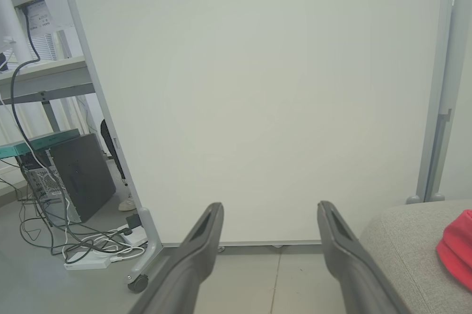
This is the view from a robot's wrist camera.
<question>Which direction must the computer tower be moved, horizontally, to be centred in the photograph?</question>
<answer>right</answer>
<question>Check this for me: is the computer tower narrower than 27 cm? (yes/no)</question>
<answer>no</answer>
